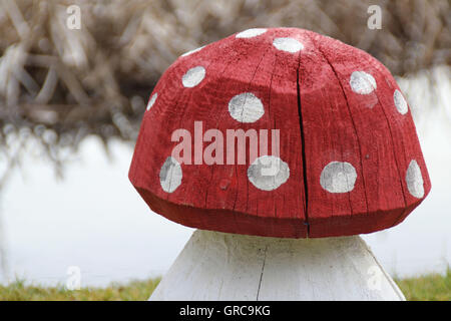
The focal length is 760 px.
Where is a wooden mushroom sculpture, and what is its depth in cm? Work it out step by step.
Location: (280, 167)
Endpoints: (189, 52), (379, 299)
Size in the image = sqrt((379 - 189)**2 + (299 - 52)**2) = 312 px
Physical size ~ 46.0 cm
Distance = focal length * physical size / size in the image = 760 * 46.0 / 312 = 112.1 cm
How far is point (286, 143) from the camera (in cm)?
108.7
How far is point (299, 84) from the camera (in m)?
1.113
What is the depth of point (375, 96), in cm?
114.3
